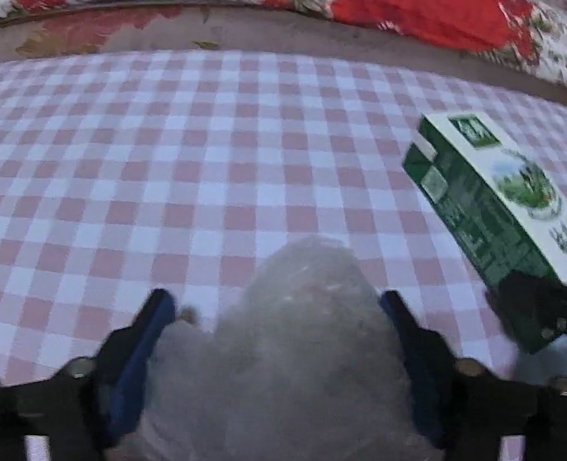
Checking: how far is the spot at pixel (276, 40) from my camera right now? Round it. 0.28 metres
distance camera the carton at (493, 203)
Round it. 0.14 metres
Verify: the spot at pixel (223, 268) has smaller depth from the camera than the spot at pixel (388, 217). Yes
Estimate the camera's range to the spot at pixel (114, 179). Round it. 0.17 metres
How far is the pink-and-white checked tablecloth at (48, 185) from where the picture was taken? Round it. 0.17 metres
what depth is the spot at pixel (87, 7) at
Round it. 0.24 metres
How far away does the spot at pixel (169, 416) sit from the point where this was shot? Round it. 0.10 metres
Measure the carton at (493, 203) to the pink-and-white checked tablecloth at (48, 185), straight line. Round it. 0.23 metres
